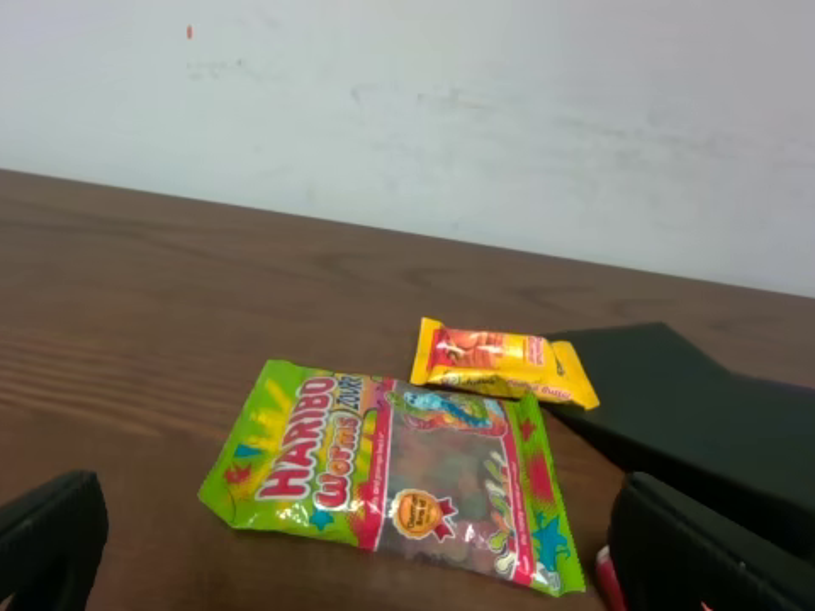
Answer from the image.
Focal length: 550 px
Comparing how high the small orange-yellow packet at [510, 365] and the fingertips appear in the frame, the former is higher.
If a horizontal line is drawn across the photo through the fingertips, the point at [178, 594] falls below it.
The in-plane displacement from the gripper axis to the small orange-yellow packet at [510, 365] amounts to 10.7 centimetres to the right and 13.1 centimetres down.
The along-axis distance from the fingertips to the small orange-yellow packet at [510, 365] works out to 25.1 centimetres.
